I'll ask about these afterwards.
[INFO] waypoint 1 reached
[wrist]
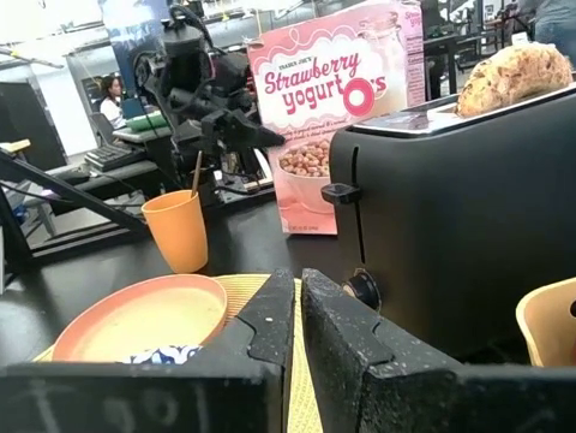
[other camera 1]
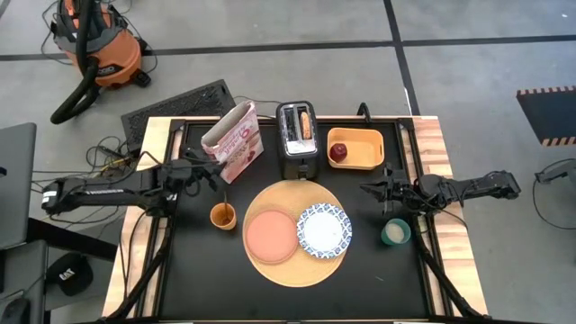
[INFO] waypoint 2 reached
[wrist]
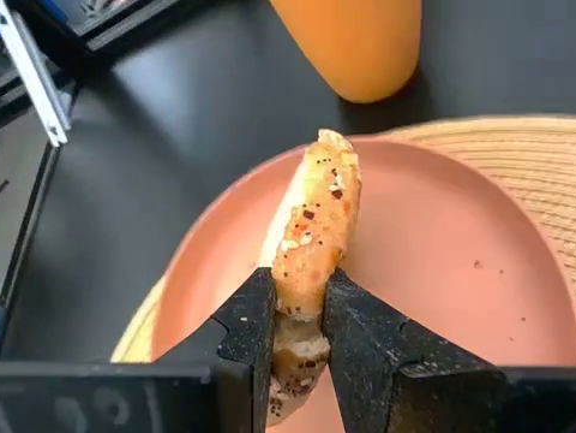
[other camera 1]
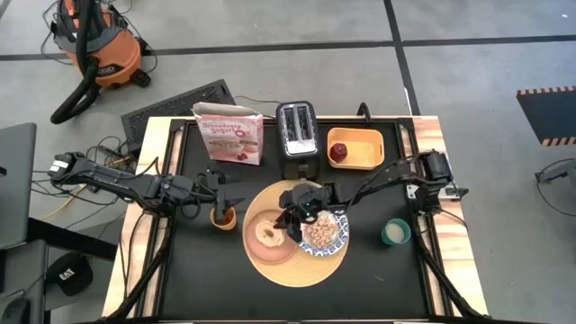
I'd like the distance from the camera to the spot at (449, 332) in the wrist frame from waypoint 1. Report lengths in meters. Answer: Measured from the camera, the spot at (449, 332) in the wrist frame from waypoint 1 is 0.297 meters away.
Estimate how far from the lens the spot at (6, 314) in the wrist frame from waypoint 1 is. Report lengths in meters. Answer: By my estimate, the spot at (6, 314) in the wrist frame from waypoint 1 is 0.563 meters from the camera.
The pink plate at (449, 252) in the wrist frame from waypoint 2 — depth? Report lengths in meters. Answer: The pink plate at (449, 252) in the wrist frame from waypoint 2 appears at a camera distance of 0.180 meters.
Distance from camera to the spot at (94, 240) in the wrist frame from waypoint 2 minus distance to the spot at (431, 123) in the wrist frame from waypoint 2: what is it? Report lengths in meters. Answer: Compared with the spot at (431, 123) in the wrist frame from waypoint 2, the spot at (94, 240) in the wrist frame from waypoint 2 is farther from the lens by 0.086 meters.
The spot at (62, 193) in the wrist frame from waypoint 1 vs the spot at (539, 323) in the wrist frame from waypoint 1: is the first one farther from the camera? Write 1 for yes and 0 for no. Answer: 1
